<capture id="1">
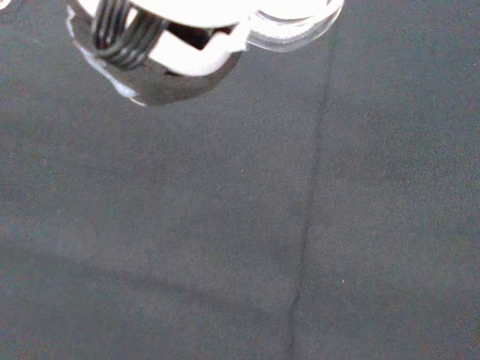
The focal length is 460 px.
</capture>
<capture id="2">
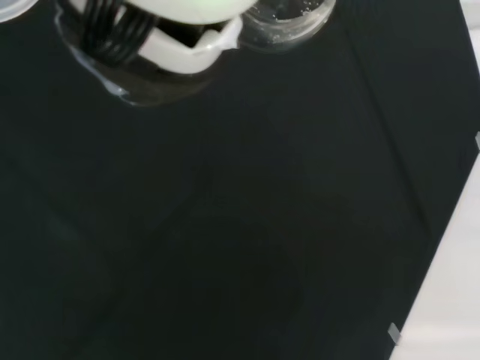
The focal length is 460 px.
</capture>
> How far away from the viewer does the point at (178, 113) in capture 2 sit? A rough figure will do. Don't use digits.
Forty-two centimetres
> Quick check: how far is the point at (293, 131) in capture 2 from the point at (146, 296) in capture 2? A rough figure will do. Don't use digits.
Twenty-five centimetres
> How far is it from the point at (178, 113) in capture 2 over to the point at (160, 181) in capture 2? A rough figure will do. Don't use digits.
Seven centimetres
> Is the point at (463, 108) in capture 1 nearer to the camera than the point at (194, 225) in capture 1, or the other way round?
The point at (194, 225) in capture 1
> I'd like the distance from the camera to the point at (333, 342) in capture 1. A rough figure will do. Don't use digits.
Twenty-five centimetres
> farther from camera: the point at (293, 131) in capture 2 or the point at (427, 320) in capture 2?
The point at (427, 320) in capture 2
